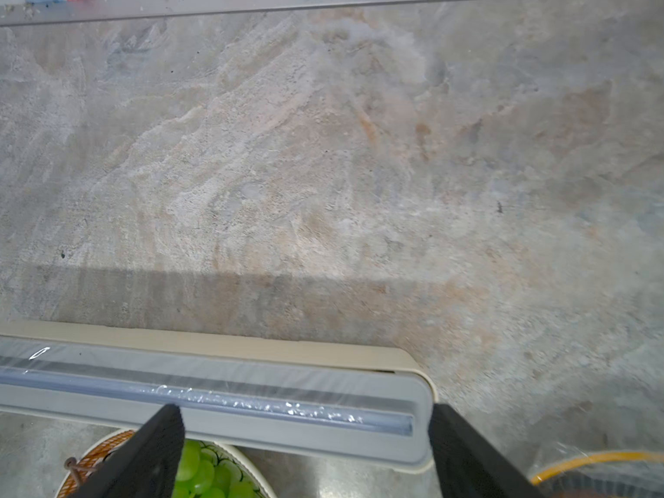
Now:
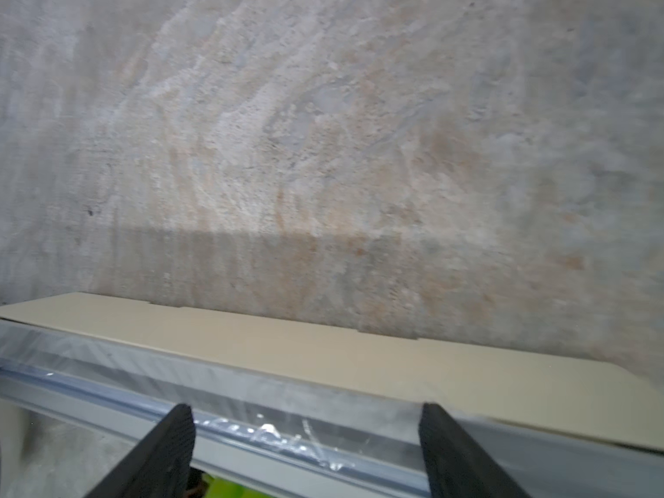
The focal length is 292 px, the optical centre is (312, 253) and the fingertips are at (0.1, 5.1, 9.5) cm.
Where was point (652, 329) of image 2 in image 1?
[418, 325]
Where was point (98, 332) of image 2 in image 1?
[73, 339]
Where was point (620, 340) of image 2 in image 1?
[405, 332]
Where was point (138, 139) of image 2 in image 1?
[114, 204]
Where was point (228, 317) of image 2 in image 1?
[173, 333]
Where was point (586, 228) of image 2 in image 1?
[385, 270]
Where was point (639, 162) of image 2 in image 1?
[404, 237]
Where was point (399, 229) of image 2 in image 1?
[291, 270]
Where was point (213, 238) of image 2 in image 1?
[166, 276]
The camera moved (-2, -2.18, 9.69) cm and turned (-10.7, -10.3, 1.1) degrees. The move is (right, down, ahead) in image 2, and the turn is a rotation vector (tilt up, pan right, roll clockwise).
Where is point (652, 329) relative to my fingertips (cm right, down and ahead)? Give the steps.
Match in image 1: (418, 325)
Lens distortion: small
Without the rotation = (418, 325) rotated by (10.7, 10.3, -1.1) degrees = (479, 270)
Shift in x = 479 - 652 = -173 px
Pixels from centre = 479 - 312 = 167 px
Depth = (focal length × move right - pixels from centre × move ahead) / shift = (292 × (-2) - 167 × 9.69) / (-173) = (-584 - 1618.23) / (-173) = -2202.23 / (-173) = 12.7 cm
Right of the camera ≈ 14.8 cm
Down from the camera ≈ 3.1 cm
From the fingertips = (right, down, depth) - fingertips = (14.8, 3.1, 12.7) - (0.1, 5.1, 9.5) = (14.7, -2.0, 3.2) cm
Between the fingers? no
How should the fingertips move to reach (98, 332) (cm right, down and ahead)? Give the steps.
Match in image 1: (73, 339)
Lens distortion: small
Without the rotation = (73, 339) rotated by (10.7, 10.3, -1.1) degrees = (157, 279)
Shift in x = 157 - 98 = 59 px
Pixels from centre = 157 - 312 = -155 px
Depth = (focal length × move right - pixels from centre × move ahead) / shift = (292 × (-2) - (-155) × 9.69) / 59 = (-584 - (-1501.95)) / 59 = 917.95 / 59 = 15.6 cm
Right of the camera ≈ -11.4 cm
Down from the camera ≈ 3.9 cm
From the fingertips = (right, down, depth) - fingertips = (-11.4, 3.9, 15.6) - (0.1, 5.1, 9.5) = (-11.5, -1.2, 6.1) cm
Between the fingers? no
